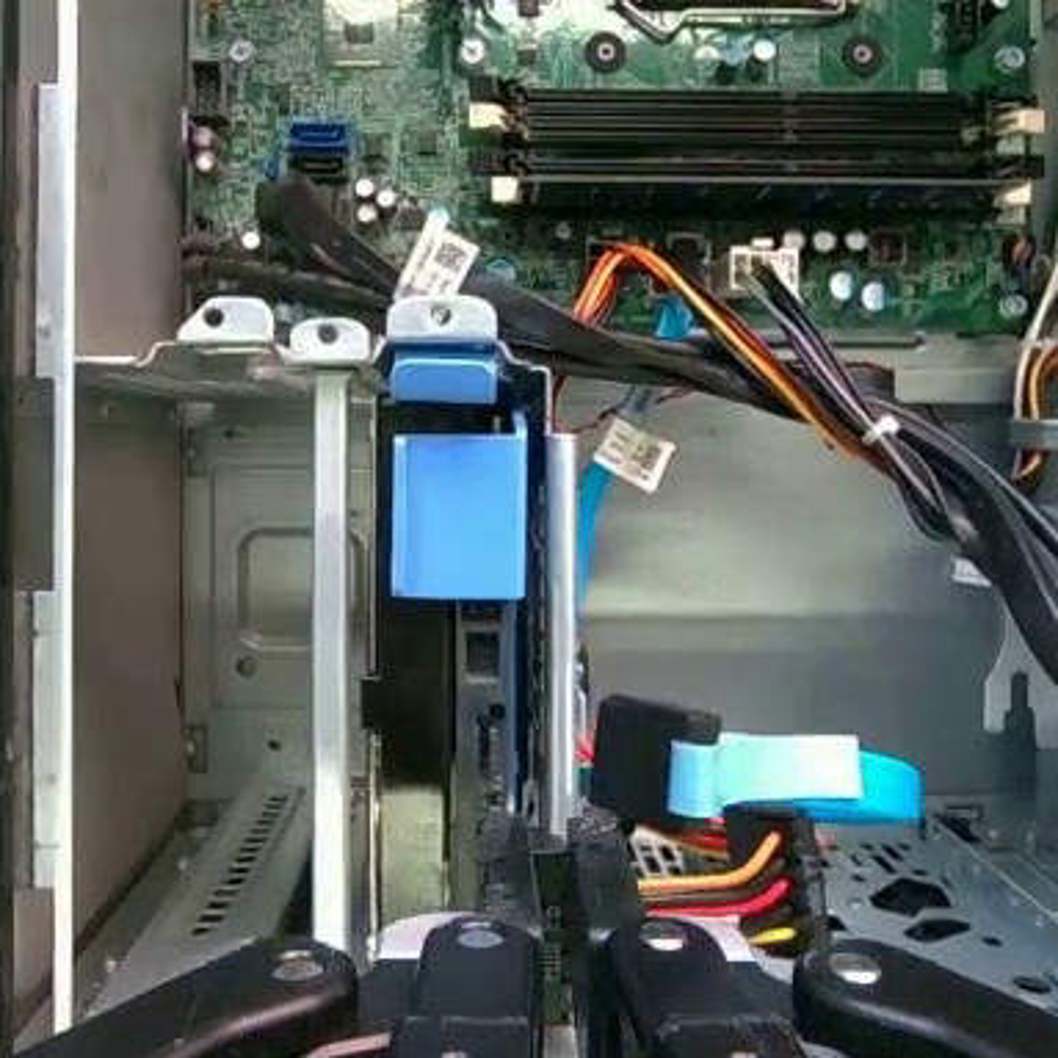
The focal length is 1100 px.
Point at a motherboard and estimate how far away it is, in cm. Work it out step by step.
Position in the image: (694, 6)
Edges: (191, 46), (1031, 46)
Apparent span = 1031 − 191 = 840 px
Physical span ≈ 24.5 cm
Distance = focal length × physical span ÷ apparent span = 1100 × 24.5 ÷ 840 = 32.1 cm
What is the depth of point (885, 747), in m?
0.331
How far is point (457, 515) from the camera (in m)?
0.173
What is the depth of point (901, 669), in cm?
33.1
